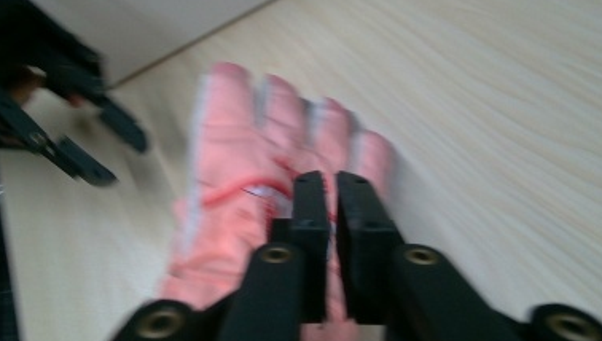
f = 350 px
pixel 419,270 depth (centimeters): 6.5
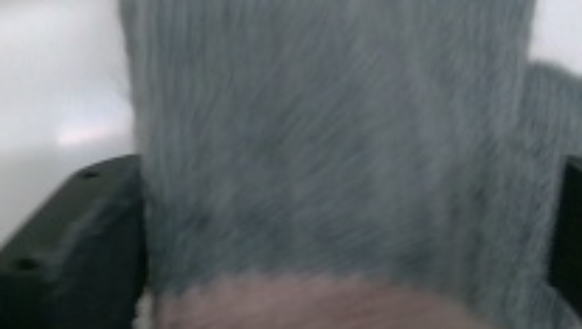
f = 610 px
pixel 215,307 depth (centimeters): 9.7
